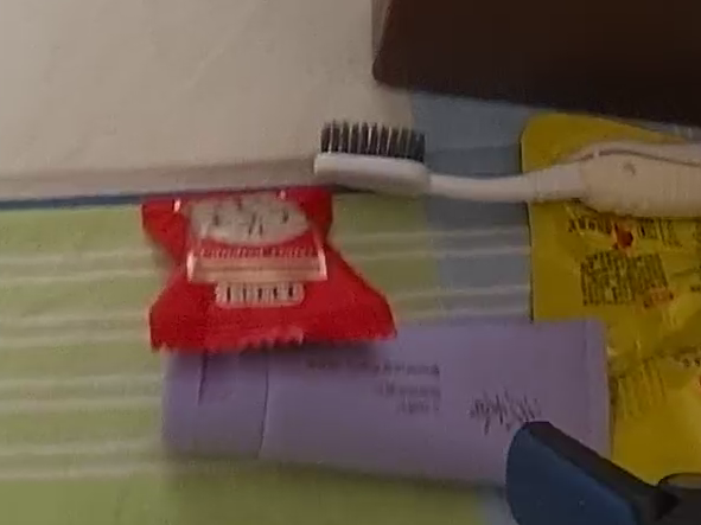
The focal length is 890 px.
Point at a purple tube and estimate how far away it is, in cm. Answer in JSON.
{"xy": [439, 398], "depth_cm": 19.2}
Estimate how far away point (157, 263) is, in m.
0.229
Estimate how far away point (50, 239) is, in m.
0.231
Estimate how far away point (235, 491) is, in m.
0.202
